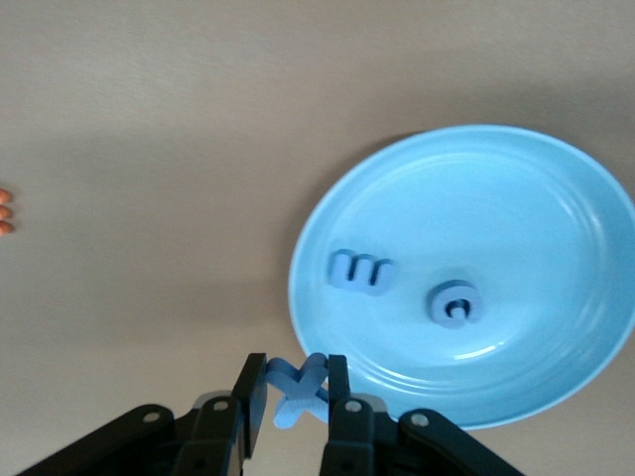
How much distance separates the camera from the spot at pixel (x=207, y=165)? Tell me briefly. -> The depth is 235 mm.
Is it the case that the spot at pixel (x=479, y=223) lies farther from the camera than the spot at pixel (x=121, y=304)? Return a boolean. -> False
The spot at pixel (x=595, y=285) or the spot at pixel (x=436, y=390), which one's closer? Tell me briefly. -> The spot at pixel (x=595, y=285) is closer to the camera.
Give me the range from the camera to the spot at pixel (x=181, y=322). Tell me briefly. -> About 281 mm from the camera.
What's the depth of the spot at pixel (x=570, y=384) in this frame? Tell me briefly. -> 237 mm, roughly.
Please estimate how far the spot at pixel (x=595, y=285) lies from the spot at pixel (x=181, y=322). Tell me briefly. -> Straight line: 272 mm.
Distance of the spot at pixel (x=479, y=223) relative to the spot at pixel (x=121, y=304)? Tell me briefly. -> They're about 252 mm apart.
